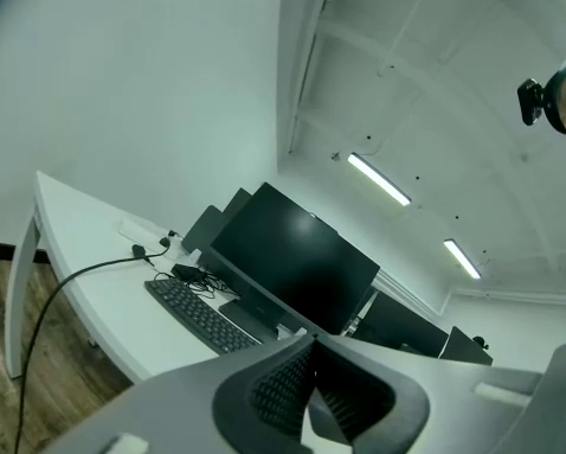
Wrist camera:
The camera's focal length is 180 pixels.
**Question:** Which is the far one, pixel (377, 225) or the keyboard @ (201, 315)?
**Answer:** Pixel (377, 225).

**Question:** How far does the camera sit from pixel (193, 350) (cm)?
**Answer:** Roughly 26.8 cm.

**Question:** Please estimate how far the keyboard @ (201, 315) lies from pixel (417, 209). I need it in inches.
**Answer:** Roughly 150.9 in.

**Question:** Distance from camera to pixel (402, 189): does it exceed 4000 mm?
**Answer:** Nope.

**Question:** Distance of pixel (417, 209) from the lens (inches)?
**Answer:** Roughly 114.9 in.

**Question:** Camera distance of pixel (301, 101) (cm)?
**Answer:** Roughly 285.7 cm.

